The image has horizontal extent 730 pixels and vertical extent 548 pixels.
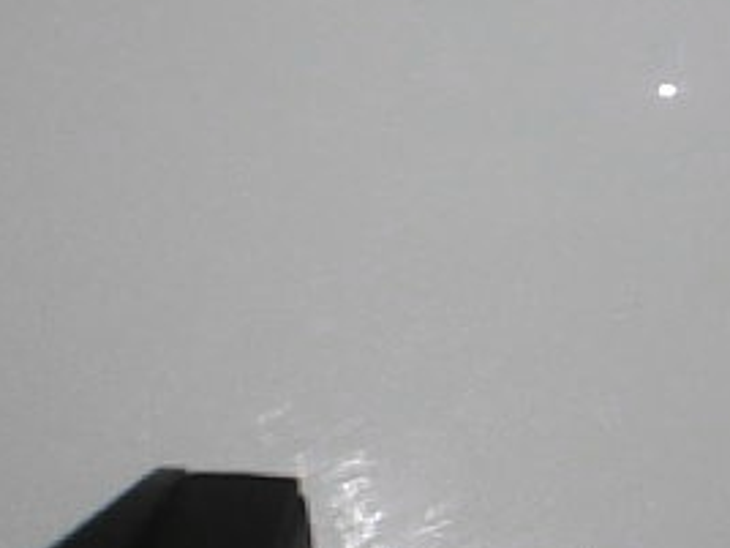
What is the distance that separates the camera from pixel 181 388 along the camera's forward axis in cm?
50.2

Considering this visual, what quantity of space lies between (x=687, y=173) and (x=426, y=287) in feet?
0.421

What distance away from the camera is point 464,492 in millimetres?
455

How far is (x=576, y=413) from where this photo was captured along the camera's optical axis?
474 mm

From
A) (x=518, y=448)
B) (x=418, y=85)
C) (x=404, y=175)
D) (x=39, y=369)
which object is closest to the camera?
(x=518, y=448)

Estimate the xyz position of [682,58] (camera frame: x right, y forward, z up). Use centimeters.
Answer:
(14.9, 61.8, 10.2)

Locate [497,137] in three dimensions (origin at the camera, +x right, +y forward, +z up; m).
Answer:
(0.058, 0.588, 0.060)

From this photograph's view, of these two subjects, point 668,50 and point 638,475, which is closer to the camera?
point 638,475

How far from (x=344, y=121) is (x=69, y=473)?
20.7 cm

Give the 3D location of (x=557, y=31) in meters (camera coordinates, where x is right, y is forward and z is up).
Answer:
(0.093, 0.643, 0.118)

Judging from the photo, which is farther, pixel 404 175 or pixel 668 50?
pixel 668 50

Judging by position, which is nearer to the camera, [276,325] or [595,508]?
[595,508]

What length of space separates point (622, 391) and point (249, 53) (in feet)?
0.882

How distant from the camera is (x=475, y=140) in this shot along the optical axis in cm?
58.8

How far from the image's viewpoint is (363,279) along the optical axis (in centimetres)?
53.2

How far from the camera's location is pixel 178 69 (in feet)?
2.113

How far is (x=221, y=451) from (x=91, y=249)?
12.4 centimetres

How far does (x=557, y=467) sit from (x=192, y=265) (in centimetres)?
17.6

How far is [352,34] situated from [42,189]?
0.541ft

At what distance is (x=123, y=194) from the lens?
58.3 centimetres

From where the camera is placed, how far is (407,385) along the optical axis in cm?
49.1

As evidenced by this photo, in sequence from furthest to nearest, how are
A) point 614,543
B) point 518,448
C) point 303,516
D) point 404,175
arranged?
point 404,175 > point 518,448 > point 614,543 > point 303,516

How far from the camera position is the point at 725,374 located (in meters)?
0.478
